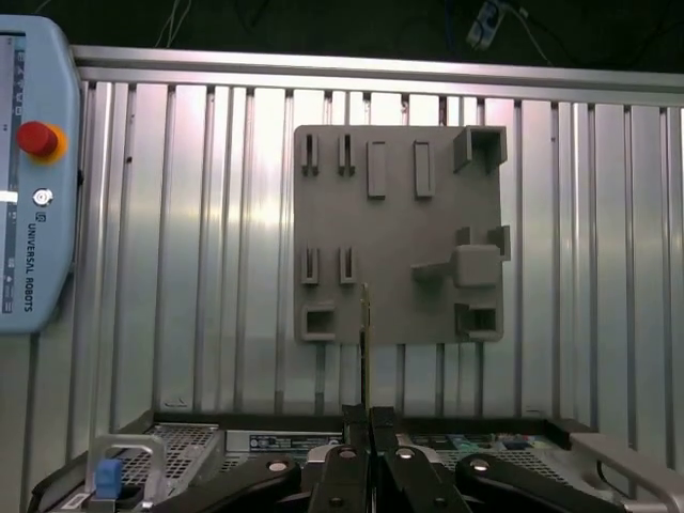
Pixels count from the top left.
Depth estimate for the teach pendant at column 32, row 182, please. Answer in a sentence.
The teach pendant at column 32, row 182 has a depth from the camera of 382 mm.
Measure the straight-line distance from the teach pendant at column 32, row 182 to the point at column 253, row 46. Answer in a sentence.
In the real scene, the teach pendant at column 32, row 182 and the point at column 253, row 46 are separated by 1069 mm, point to point.
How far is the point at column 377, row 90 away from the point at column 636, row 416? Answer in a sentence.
The Euclidean distance from the point at column 377, row 90 to the point at column 636, row 416 measures 424 mm.
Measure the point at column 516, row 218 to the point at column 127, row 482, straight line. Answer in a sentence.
A string stretched from the point at column 516, row 218 to the point at column 127, row 482 would measure 405 mm.
